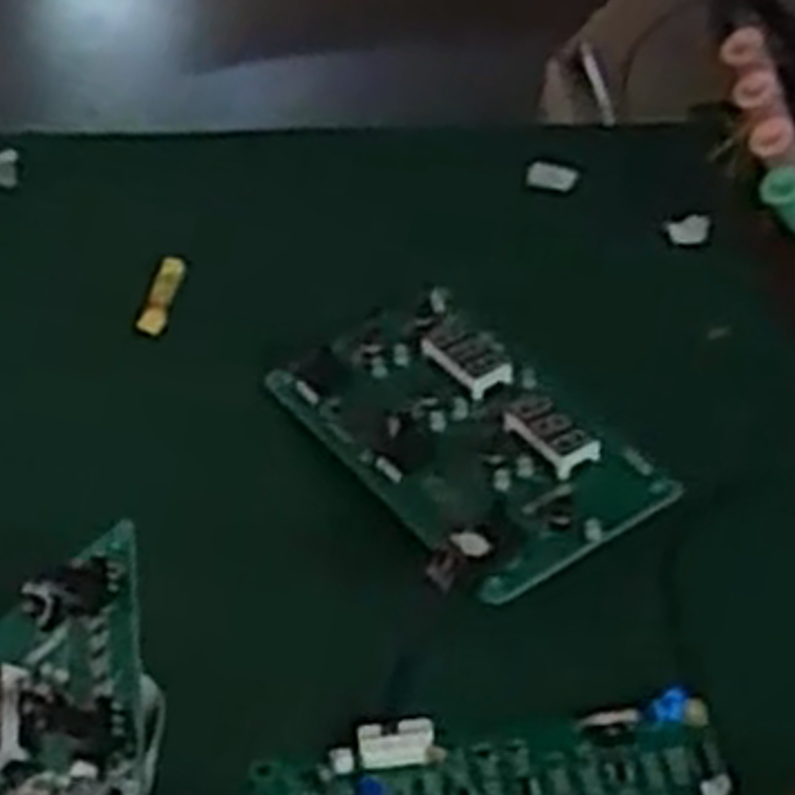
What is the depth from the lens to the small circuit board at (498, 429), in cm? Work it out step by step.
Opposite edges: (370, 316), (585, 561)
Actual size parallel to the image plane ~ 13.8 cm
Size in pixels = sqrt((585 - 370)**2 + (561 - 316)**2) = 326 px
Focal length ~ 1680 px
Distance = focal length * actual size / size in pixels = 1680 * 13.8 / 326 = 71.1 cm
